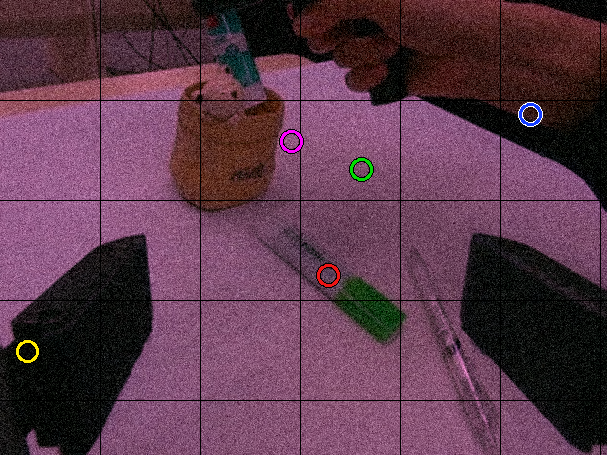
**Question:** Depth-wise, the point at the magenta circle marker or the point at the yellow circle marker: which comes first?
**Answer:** point at the yellow circle marker

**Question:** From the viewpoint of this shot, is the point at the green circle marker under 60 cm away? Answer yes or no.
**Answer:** Yes

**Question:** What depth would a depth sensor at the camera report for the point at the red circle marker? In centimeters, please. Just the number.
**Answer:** 27.2

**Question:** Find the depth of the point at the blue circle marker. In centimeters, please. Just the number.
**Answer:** 25.4

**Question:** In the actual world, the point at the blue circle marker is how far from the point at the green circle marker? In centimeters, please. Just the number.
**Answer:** 18.1

